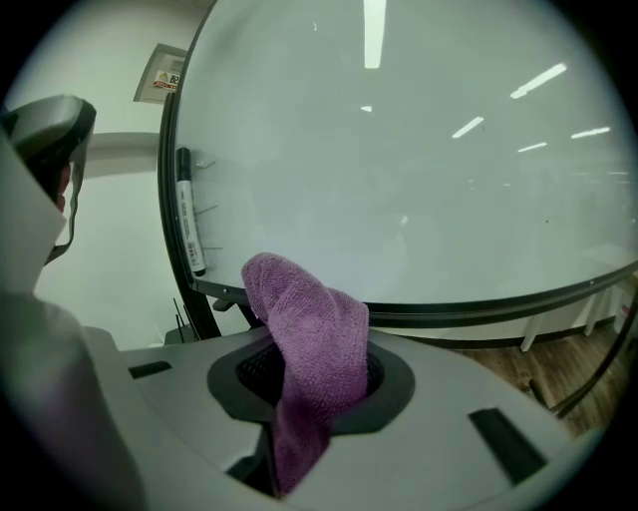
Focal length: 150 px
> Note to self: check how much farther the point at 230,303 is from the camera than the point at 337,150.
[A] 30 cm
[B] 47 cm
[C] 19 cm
[A] 30 cm
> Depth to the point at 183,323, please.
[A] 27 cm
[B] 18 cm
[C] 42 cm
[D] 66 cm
[D] 66 cm
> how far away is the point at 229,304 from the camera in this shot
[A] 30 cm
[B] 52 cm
[B] 52 cm
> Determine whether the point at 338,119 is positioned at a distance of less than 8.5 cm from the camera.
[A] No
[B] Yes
[A] No
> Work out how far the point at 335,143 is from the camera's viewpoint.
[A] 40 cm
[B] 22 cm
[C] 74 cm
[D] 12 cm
[B] 22 cm
